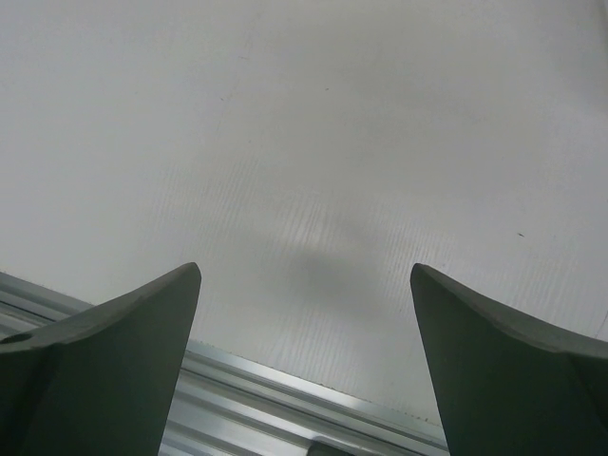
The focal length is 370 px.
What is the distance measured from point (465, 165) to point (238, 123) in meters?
0.209

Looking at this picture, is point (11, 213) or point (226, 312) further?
point (11, 213)

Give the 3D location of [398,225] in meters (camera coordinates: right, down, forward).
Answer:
(0.083, -0.007, 0.328)

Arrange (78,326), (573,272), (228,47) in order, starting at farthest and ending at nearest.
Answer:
(228,47)
(573,272)
(78,326)

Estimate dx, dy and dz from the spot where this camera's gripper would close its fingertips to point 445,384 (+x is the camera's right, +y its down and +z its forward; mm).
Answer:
(45, 29, -36)

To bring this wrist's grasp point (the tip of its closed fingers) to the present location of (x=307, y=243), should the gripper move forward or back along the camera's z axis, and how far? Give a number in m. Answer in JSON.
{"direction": "forward", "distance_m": 0.187}

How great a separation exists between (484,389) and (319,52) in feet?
1.064

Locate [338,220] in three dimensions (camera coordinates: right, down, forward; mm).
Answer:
(30, -11, 334)

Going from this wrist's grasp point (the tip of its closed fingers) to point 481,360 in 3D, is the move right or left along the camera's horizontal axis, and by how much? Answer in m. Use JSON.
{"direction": "right", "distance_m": 0.045}

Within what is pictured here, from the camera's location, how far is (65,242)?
36.2 cm

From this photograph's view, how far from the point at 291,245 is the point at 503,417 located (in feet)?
0.868

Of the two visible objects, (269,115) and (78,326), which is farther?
(269,115)

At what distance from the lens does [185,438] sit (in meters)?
0.346

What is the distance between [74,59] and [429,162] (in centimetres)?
35.9

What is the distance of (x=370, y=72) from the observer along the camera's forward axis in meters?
0.334

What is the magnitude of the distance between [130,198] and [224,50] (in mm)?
167

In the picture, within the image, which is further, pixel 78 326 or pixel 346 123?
pixel 346 123

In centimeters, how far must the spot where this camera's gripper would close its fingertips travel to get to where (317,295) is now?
19.0

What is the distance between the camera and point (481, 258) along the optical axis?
0.320 meters

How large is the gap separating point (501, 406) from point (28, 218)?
431mm

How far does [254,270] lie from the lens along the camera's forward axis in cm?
34.1

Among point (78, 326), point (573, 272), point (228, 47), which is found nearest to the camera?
point (78, 326)

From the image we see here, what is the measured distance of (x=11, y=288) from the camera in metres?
0.368

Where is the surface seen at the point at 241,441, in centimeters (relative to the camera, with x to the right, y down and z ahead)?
(-5.9, 19.2, 34.0)

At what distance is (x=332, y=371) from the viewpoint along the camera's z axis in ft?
1.090

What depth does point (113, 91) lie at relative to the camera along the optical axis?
0.360 metres

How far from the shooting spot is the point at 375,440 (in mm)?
332
